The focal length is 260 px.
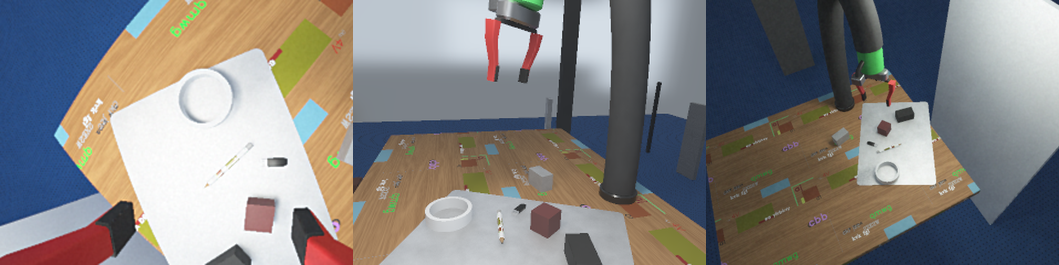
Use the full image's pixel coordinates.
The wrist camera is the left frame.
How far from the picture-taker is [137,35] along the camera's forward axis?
0.452 m

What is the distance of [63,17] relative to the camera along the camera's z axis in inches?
65.62

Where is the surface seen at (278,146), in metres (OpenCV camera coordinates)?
(0.155, 0.023, 0.369)

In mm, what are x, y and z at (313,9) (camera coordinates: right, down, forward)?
(219, -207, 345)

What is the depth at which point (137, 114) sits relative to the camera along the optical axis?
1.473ft

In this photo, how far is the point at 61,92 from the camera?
1643 millimetres

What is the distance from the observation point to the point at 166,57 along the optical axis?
431mm

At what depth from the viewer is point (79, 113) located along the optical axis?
1.626 feet

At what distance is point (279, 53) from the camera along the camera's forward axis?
0.366 m

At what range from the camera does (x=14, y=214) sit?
1885 mm
